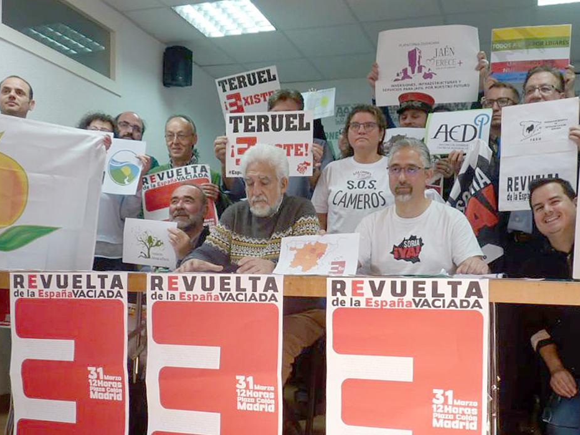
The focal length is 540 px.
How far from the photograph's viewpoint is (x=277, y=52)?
6.59m

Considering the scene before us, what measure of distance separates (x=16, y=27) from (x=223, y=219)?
3153 mm

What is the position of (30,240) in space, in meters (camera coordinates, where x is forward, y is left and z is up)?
(2.12, 0.98, -0.09)

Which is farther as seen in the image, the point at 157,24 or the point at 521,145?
the point at 157,24

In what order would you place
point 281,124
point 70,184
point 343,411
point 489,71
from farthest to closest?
point 489,71 > point 281,124 > point 70,184 > point 343,411

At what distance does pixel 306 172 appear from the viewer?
267 centimetres

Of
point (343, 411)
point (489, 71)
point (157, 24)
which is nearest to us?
point (343, 411)

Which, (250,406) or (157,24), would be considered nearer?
(250,406)

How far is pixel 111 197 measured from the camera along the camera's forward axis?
328 centimetres

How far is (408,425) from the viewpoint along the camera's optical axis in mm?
1273

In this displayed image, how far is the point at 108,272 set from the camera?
1.63 meters

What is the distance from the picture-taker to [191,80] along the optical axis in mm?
6566

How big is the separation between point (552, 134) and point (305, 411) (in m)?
1.62

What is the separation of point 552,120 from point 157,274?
72.0 inches

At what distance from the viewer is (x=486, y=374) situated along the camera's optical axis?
3.99 feet

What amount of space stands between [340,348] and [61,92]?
14.3 feet

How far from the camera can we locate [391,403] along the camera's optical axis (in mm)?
1291

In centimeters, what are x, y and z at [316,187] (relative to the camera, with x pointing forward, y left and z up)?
(295, -15, 17)

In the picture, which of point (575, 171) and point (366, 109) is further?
point (366, 109)

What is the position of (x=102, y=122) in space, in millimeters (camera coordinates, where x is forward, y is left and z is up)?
(3575, 1209, 615)

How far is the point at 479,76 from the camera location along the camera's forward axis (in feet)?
10.5

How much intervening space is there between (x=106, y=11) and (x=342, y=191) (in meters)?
3.85

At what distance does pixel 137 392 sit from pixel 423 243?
4.08 ft
